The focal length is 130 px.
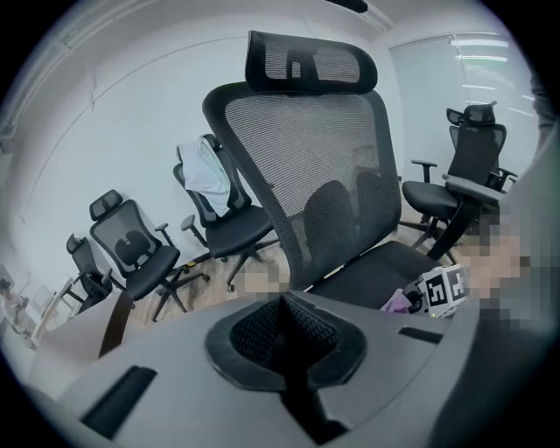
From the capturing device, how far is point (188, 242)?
1.215 metres

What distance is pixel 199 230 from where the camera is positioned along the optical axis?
3.596ft

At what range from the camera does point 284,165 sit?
0.250m

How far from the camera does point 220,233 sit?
0.886 m

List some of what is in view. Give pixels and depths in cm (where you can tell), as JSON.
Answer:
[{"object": "cloth", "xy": [399, 299]}, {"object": "seat", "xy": [385, 262], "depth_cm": 38.8}, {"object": "mesh backrest", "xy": [315, 174]}]

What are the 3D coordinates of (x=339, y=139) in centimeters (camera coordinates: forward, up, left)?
(27.0, 20.8, -14.3)

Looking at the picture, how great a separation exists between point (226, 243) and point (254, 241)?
0.561ft

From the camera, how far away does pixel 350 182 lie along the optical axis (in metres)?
0.297

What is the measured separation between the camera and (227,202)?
103.4 cm

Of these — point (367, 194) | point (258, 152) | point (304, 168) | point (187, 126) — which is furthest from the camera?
point (187, 126)

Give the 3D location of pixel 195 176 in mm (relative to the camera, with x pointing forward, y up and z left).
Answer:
(854, 369, 625)

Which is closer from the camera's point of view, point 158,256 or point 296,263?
point 296,263

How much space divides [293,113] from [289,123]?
3.1cm

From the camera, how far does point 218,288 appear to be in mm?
1010

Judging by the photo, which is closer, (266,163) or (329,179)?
(266,163)

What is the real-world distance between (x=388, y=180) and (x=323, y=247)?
293mm

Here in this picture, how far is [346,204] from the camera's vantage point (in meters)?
0.305

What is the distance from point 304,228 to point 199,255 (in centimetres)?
144.8
